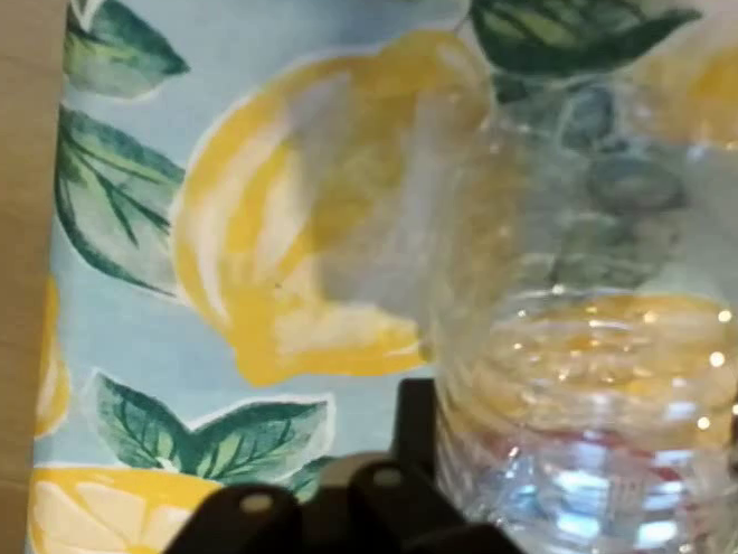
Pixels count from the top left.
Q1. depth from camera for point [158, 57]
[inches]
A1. About 5.9 inches

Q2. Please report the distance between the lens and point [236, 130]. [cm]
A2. About 15.8 centimetres

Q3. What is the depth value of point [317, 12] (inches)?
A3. About 5.6 inches

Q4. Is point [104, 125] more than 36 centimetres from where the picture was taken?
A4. No

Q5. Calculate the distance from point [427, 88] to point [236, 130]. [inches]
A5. About 1.4 inches

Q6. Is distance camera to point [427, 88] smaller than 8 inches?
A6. Yes

